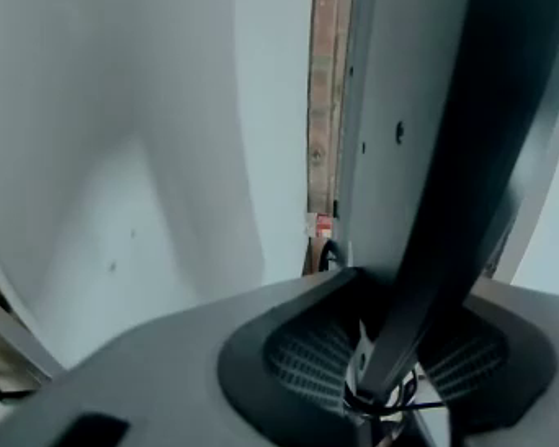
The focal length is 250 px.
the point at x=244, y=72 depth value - 27 centimeters
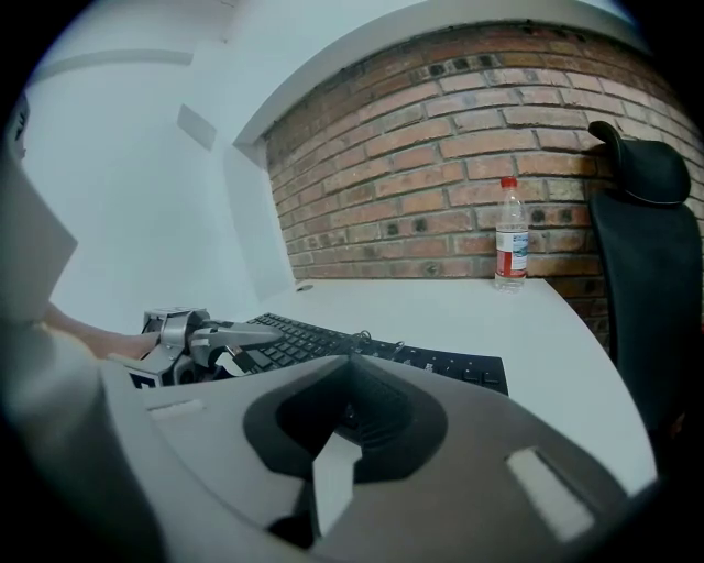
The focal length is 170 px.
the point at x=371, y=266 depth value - 57 centimeters
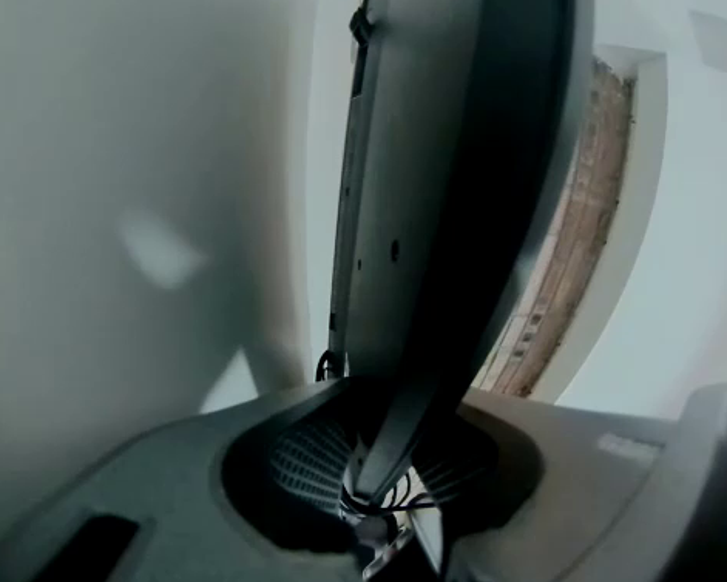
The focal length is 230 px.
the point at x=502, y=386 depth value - 80 centimeters
